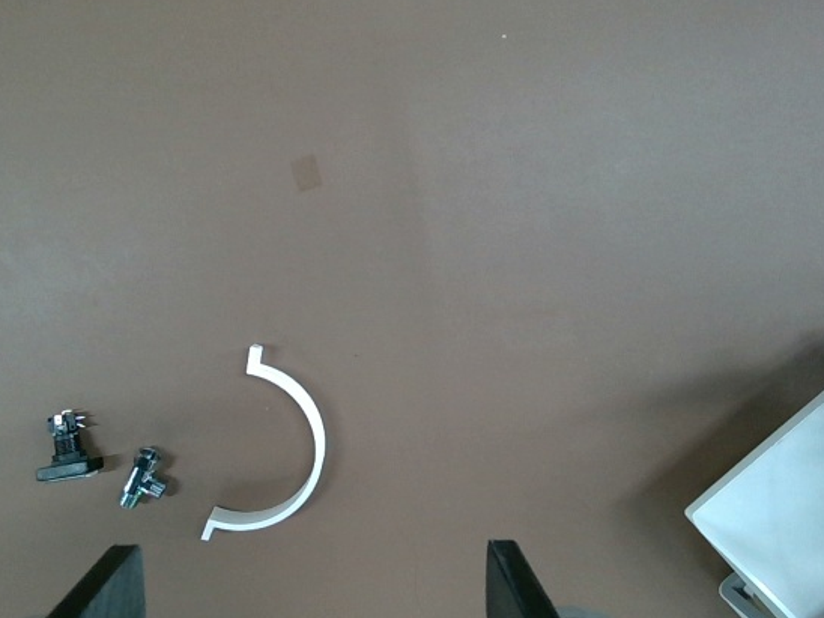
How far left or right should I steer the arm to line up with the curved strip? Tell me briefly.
Around 117 mm left.
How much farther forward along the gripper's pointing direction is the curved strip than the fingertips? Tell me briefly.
Approx. 390 mm.
